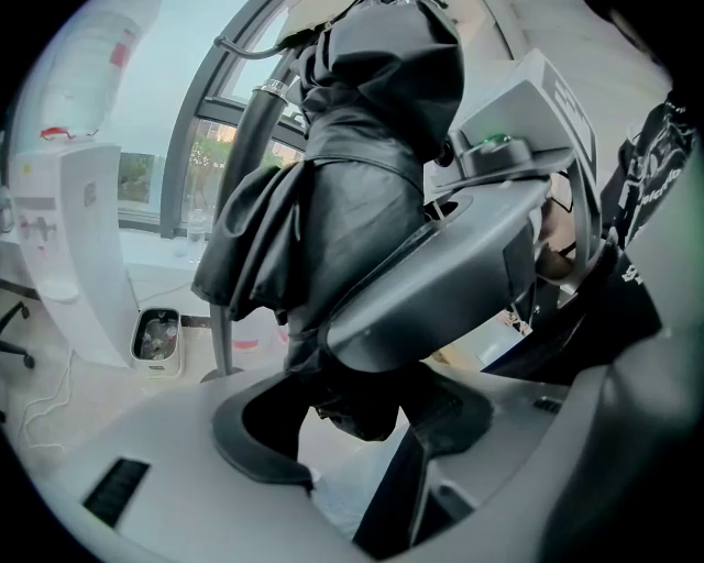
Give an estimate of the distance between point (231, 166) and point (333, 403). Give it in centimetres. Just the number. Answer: 27.4
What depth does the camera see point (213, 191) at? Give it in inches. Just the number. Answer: 24.7
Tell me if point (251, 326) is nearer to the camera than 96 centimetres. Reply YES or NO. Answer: YES
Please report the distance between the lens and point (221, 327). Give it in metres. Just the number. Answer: 0.304
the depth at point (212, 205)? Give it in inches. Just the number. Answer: 26.1
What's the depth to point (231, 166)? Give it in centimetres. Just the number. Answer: 16.2
